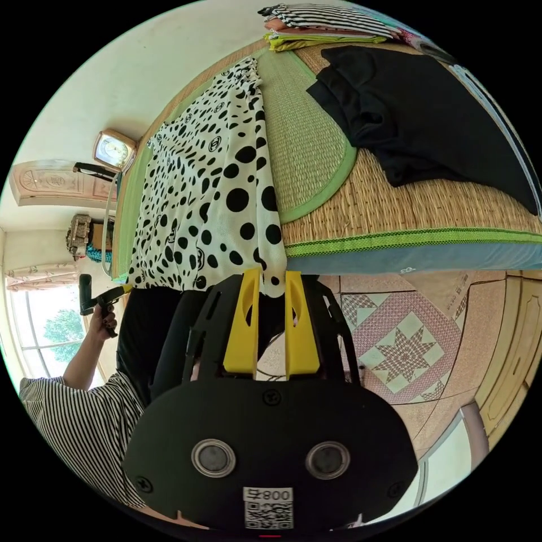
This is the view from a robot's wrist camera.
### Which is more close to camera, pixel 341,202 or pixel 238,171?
That would be pixel 341,202.

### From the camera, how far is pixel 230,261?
I'd say 177 millimetres.

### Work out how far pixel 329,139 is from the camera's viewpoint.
126 millimetres from the camera.

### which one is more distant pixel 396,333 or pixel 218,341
Pixel 396,333 is deeper.

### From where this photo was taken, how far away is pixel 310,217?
143 millimetres, roughly.

